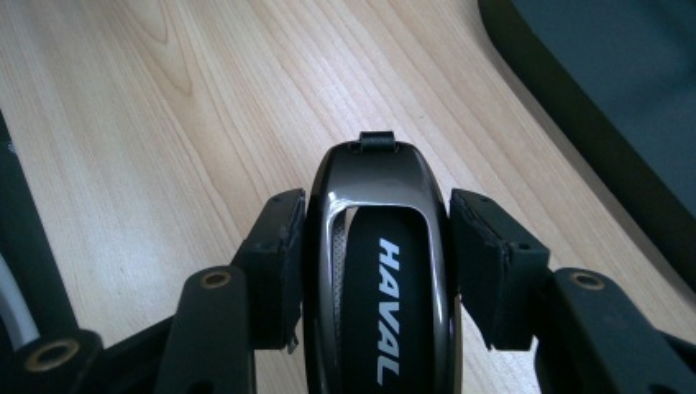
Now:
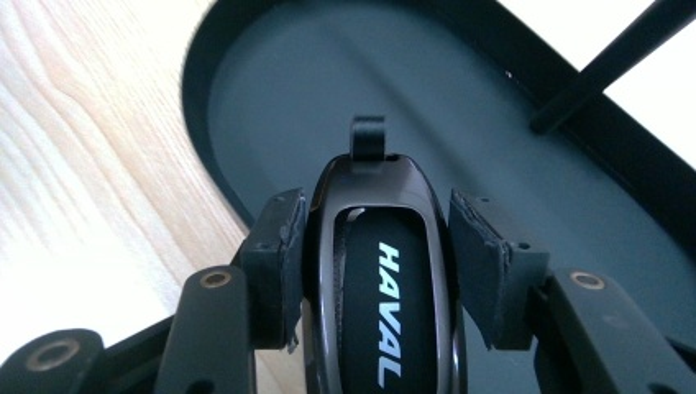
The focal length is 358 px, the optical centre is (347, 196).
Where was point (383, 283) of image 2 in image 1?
moved
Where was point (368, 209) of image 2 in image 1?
moved
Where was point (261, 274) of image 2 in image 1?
on the gripper
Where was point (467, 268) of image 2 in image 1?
on the gripper
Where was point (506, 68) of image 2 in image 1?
out of view
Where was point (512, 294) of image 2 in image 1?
on the gripper
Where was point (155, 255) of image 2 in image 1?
[435, 98]
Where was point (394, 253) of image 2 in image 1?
moved
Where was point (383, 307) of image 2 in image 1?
moved
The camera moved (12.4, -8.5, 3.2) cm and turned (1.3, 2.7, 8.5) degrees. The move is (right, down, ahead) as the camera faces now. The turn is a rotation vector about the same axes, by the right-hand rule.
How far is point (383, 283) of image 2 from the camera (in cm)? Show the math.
Match in image 1: it moved, so can't triangulate
Depth by eye ≈ 8.5 cm
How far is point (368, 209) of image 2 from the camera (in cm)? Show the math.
Match in image 1: it moved, so can't triangulate
Depth by eye ≈ 9.4 cm
